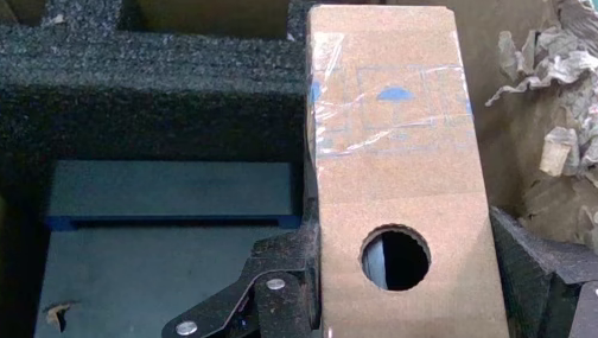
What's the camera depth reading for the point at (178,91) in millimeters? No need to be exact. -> Roughly 295 mm.
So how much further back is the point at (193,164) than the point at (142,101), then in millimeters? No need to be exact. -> by 55 mm
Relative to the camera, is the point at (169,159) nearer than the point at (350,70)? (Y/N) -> N
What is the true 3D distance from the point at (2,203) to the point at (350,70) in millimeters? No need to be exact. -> Best guess: 328 mm.
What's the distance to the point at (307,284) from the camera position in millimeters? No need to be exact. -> It's 121 mm away.
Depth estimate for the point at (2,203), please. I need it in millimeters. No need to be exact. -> The point at (2,203) sits about 399 mm away.
